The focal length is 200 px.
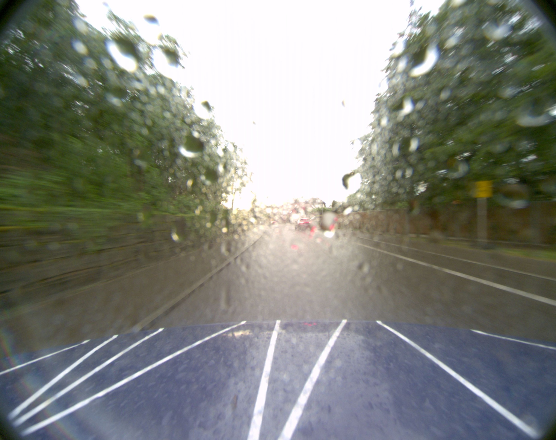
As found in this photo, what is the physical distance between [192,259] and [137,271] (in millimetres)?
2299

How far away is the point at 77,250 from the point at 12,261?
3.22ft

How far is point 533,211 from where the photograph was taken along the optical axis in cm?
818

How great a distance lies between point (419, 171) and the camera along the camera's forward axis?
10.7m

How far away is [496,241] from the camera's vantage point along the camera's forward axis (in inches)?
362

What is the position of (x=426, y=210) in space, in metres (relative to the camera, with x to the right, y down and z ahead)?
(8.83, -0.69, 11.66)

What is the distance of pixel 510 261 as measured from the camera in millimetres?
5971

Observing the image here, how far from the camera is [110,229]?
545cm

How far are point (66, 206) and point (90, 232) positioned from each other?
1.15 metres

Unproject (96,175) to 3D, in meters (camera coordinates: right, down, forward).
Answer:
(-5.40, -1.38, 5.77)

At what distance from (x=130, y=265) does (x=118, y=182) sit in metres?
2.87

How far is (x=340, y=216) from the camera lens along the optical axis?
25252 mm

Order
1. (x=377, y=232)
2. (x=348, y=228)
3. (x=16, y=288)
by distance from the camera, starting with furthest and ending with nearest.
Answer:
(x=348, y=228) > (x=377, y=232) > (x=16, y=288)

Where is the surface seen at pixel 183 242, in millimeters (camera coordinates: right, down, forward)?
(-4375, 932, 8954)

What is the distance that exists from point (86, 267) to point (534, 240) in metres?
15.7

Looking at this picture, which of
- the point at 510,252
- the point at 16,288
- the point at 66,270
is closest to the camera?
the point at 16,288

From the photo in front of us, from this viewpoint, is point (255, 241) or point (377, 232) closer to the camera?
point (255, 241)

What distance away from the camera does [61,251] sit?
416 centimetres

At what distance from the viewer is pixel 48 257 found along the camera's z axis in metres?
3.95

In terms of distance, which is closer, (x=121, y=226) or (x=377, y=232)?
(x=121, y=226)

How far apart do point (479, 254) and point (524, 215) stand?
3.81 metres

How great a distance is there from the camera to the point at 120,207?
6780mm

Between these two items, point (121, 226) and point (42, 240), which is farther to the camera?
point (121, 226)
